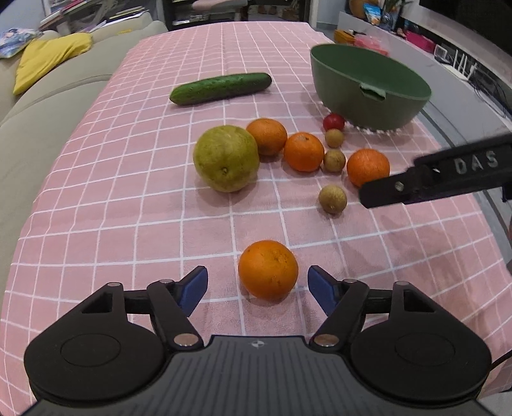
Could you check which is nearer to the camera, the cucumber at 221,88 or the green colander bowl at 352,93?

The green colander bowl

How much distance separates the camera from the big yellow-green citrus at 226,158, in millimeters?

195 millimeters

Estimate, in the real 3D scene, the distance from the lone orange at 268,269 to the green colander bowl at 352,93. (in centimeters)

23.1 centimeters

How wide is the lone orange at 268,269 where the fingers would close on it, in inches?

1.8 inches

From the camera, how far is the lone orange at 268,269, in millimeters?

165 millimeters

